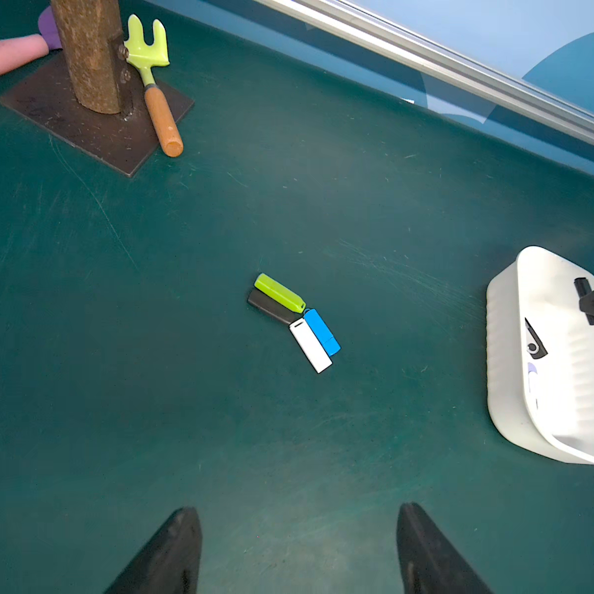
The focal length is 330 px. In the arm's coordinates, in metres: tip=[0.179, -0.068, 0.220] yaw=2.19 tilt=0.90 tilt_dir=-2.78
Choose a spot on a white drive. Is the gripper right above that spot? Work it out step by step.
White drive: pixel (309, 345)
Where the gripper would land: (225, 471)
Offset right in the image ≈ 0.075 m
Offset up in the image ≈ 0.109 m
Image right, in the arm's axes = (cos(yaw), sin(yaw)) = (cos(2.19), sin(2.19)) = (-0.580, 0.814)
Image up, in the arm's axes = (-sin(yaw), cos(yaw)) = (-0.814, -0.580)
Move = offset right × image right + offset up × image up = 0.075 × (-0.580, 0.814) + 0.109 × (-0.814, -0.580) = (-0.132, -0.002) m
New position = tip + move = (0.179, -0.068) + (-0.132, -0.002) = (0.047, -0.070) m
Length of the move = √((-0.132)² + (-0.002)²) = 0.132 m
Lined up (within 0.02 m)? 0.132 ≥ 0.02, so no
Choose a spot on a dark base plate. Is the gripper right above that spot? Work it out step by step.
Dark base plate: pixel (79, 128)
Where the gripper would land: (225, 471)
Offset right in the image ≈ -0.177 m
Offset up in the image ≈ 0.309 m
Image right, in the arm's axes = (cos(yaw), sin(yaw)) = (cos(2.19), sin(2.19)) = (-0.580, 0.814)
Image up, in the arm's axes = (-sin(yaw), cos(yaw)) = (-0.814, -0.580)
Move = offset right × image right + offset up × image up = -0.177 × (-0.580, 0.814) + 0.309 × (-0.814, -0.580) = (-0.149, -0.323) m
New position = tip + move = (0.179, -0.068) + (-0.149, -0.323) = (0.030, -0.391) m
Length of the move = √((-0.149)² + (-0.323)²) = 0.356 m
Lined up (within 0.02 m)? 0.356 ≥ 0.02, so no
